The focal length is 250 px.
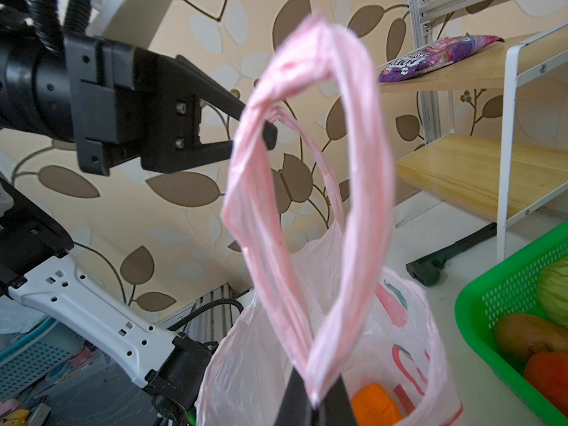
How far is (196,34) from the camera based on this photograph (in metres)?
0.53

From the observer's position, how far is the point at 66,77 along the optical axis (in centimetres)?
16.1

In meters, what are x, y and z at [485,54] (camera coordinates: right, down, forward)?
(0.301, -0.222, 0.342)

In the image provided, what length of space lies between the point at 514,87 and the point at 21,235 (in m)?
0.59

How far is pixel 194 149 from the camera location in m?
0.18

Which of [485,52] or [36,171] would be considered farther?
[36,171]

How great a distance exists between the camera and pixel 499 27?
0.45m

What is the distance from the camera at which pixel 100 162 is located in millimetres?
153

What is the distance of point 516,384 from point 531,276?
174 mm

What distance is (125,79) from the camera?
0.466 feet

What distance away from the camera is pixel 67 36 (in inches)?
5.31

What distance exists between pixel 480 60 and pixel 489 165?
17.5 centimetres

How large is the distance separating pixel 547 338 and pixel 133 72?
18.37 inches

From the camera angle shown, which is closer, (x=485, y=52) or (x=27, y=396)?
(x=485, y=52)

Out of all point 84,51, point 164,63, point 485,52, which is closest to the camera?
point 84,51

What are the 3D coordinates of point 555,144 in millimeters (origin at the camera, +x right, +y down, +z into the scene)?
(539, -128, 440)

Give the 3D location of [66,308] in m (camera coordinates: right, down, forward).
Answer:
(-0.263, 0.109, 0.350)

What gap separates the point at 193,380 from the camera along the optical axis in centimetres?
37.5

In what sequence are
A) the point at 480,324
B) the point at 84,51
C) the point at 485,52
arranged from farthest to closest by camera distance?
the point at 485,52
the point at 480,324
the point at 84,51

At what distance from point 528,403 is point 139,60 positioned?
403 mm

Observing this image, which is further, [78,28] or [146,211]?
[146,211]

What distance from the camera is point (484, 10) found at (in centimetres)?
46.7

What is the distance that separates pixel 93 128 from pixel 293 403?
157 millimetres
